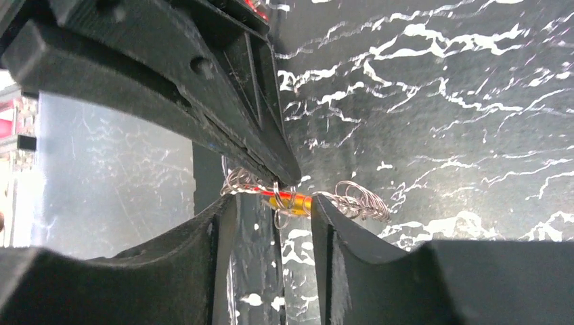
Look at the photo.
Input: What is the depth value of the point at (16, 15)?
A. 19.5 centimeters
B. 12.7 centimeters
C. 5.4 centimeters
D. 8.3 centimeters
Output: D
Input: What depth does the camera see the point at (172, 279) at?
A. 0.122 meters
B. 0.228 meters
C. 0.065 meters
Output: C
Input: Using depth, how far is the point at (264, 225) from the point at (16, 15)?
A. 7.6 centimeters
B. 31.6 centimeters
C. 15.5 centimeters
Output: B
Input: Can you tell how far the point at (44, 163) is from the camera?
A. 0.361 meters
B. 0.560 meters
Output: B
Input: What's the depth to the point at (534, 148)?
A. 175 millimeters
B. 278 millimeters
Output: B
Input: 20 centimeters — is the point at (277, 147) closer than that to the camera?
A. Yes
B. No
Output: A
